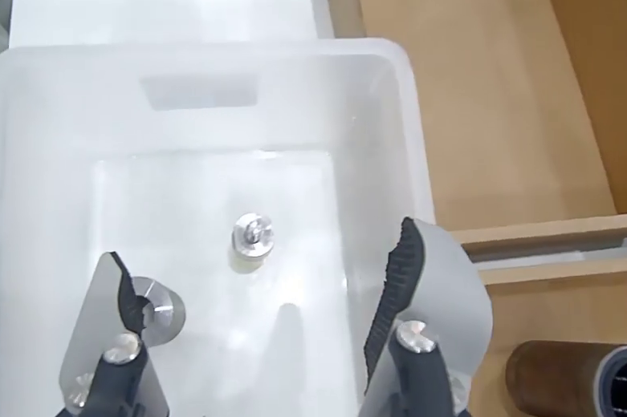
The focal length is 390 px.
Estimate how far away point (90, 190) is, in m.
0.258
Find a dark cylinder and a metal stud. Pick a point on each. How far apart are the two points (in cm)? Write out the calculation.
Dark cylinder: pixel (582, 379), depth ≈ 19.7 cm
Metal stud: pixel (255, 239), depth ≈ 21.2 cm
Offset across the image ≈ 19.2 cm
Depth offset = 21.2 − 19.7 = 1.5 cm
Straight-line distance = √(offset across the image² + depth offset²) = √(19.2² + 1.5²) = 19.3 cm
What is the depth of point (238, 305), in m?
0.252
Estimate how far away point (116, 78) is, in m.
0.192
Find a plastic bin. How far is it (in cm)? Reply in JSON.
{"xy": [197, 54], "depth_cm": 18.3}
